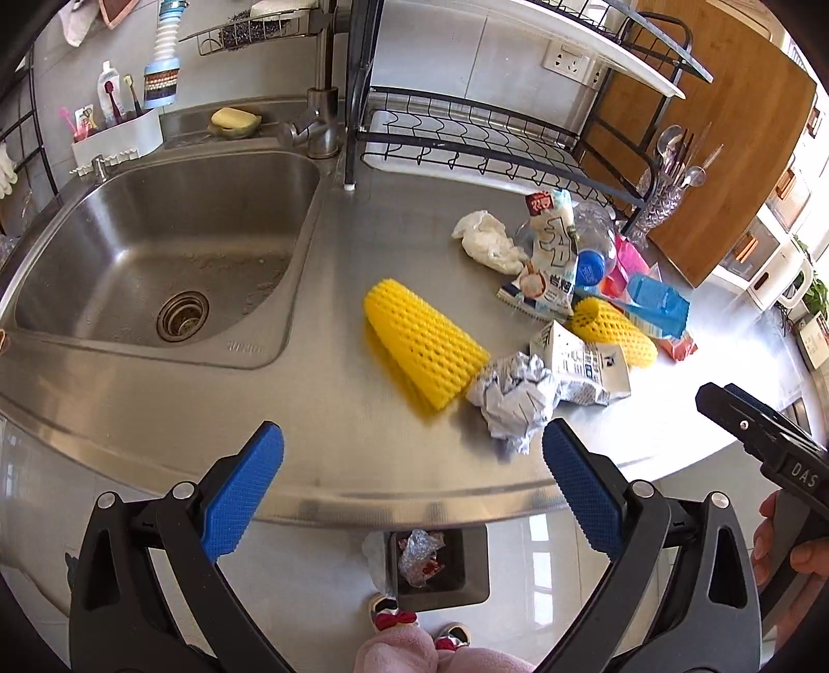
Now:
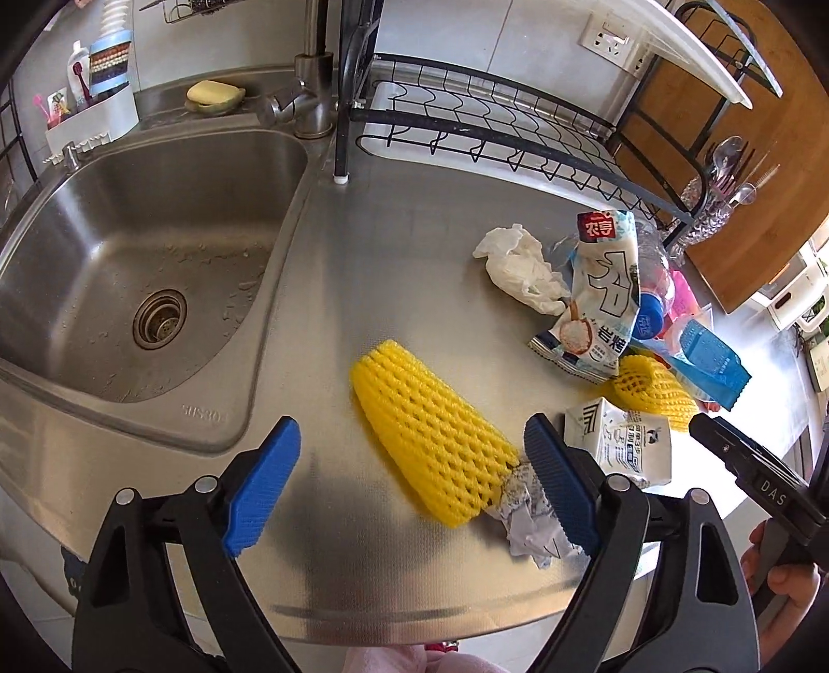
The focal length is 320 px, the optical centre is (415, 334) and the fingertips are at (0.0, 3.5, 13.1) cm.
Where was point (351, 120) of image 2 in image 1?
[357, 140]
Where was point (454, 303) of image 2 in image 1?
[440, 273]
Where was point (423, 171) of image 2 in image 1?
[412, 179]
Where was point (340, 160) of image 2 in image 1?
[349, 171]
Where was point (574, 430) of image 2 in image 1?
[536, 350]
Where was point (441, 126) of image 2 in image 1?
[424, 143]
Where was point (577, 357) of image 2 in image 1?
[535, 300]
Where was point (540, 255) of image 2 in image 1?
[503, 232]
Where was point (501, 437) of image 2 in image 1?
[474, 342]
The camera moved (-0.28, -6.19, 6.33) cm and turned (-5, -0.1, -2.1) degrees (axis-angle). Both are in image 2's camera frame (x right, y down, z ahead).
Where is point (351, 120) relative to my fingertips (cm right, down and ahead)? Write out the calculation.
In image 1: (357, 140)
Lens distortion: too large to triangulate
Depth by eye ~ 19.7 cm
Right of the camera ~ -4.8 cm
Down from the camera ~ -16.0 cm
Offset = (right, down, depth) - fingertips = (-4.8, -16.0, 19.7) - (0.0, 3.5, 13.1) = (-4.8, -19.5, 6.6) cm
If I closed now, would that point be between the fingertips? no
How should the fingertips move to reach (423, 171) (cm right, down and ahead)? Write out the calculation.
In image 1: (412, 179)
Lens distortion: small
Without the rotation = (412, 179) rotated by (5, 0.1, 2.1) degrees = (419, 143)
Shift in y = 143 - 171 = -28 px
Pixels from centre = 143 - 334 = -191 px
Depth = (focal length * move down - pixels from centre * move ahead) / shift = (320 * (-6.19) - (-191) * 6.33) / (-28) = (-1980.8 - (-1209.03)) / (-28) = -771.77 / (-28) = 27.6 cm
Right of the camera ~ 0.8 cm
Down from the camera ~ -15.5 cm
Offset = (right, down, depth) - fingertips = (0.8, -15.5, 27.6) - (0.0, 3.5, 13.1) = (0.8, -19.0, 14.5) cm
If I closed now, would that point be between the fingertips? no
